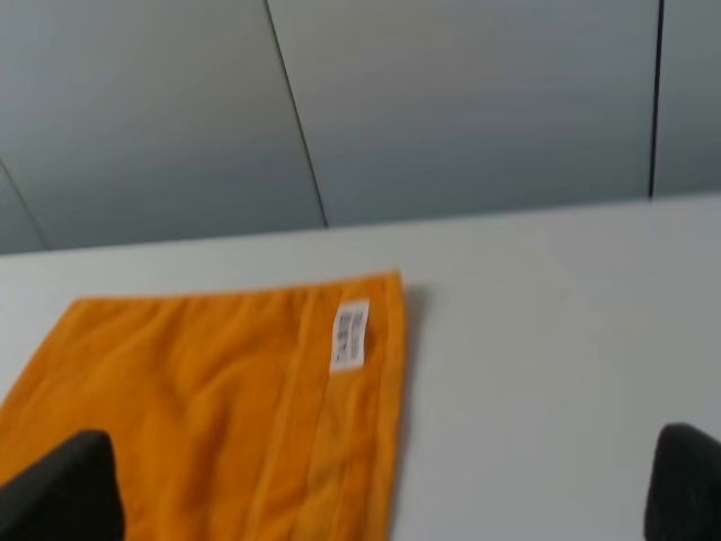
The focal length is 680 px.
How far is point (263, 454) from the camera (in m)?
0.486
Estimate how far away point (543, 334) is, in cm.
54.0
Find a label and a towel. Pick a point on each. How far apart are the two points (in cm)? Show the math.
Label: at (352, 318), depth ≈ 57.3 cm
Towel: at (243, 442), depth ≈ 49.5 cm
Offset in the image plane ≈ 11.3 cm
Depth offset = 57.3 − 49.5 = 7.8 cm
Straight-line distance = √(offset in the image plane² + depth offset²) = √(11.3² + 7.8²) = 13.7 cm
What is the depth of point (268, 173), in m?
0.797
